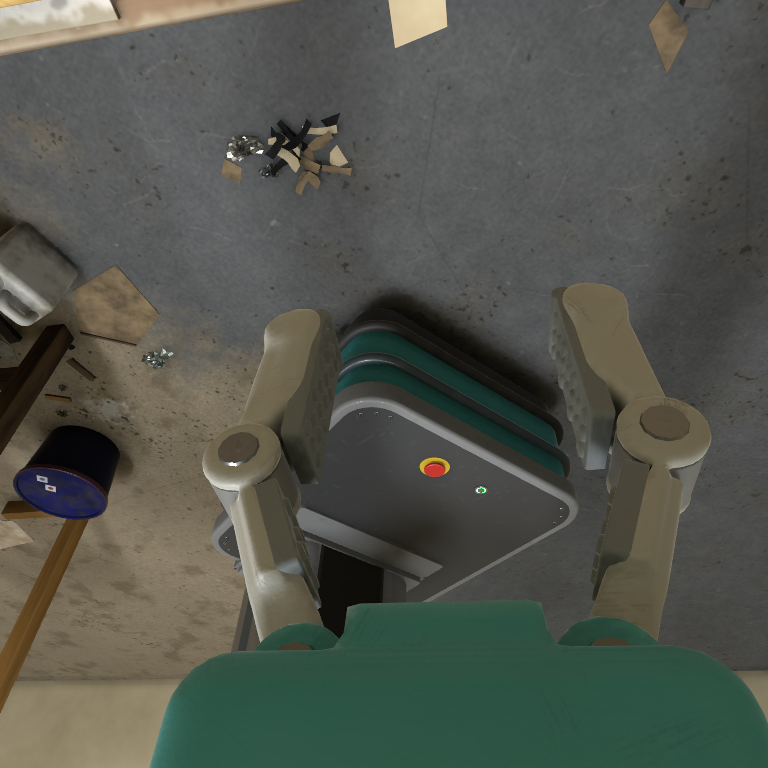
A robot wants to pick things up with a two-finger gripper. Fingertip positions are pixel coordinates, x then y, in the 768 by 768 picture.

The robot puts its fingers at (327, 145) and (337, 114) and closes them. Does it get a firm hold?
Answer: No

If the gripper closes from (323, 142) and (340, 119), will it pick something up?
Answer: No

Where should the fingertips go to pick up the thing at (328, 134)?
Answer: [[320, 120], [343, 141]]

